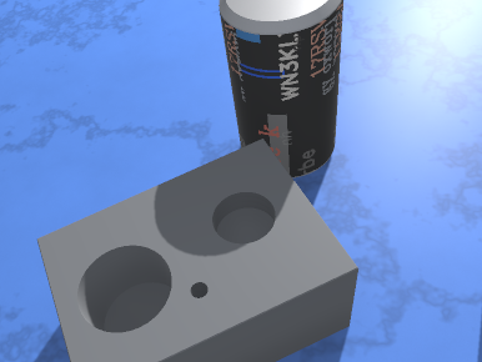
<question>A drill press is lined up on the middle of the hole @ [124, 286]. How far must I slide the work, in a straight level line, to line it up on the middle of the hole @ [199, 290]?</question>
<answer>about 3.8 centimetres</answer>
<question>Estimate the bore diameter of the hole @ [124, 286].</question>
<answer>about 4.8 centimetres</answer>
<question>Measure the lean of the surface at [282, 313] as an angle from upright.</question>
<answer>about 0°</answer>
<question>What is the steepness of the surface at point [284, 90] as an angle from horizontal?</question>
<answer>about 90°</answer>
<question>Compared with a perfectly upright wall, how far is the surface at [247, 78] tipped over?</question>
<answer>about 0°</answer>
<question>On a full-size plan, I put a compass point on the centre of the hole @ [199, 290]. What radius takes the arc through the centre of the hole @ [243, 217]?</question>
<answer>about 4.6 centimetres</answer>
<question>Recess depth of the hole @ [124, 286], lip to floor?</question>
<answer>about 4.1 centimetres</answer>
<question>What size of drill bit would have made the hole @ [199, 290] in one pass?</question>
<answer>about 0.8 centimetres</answer>
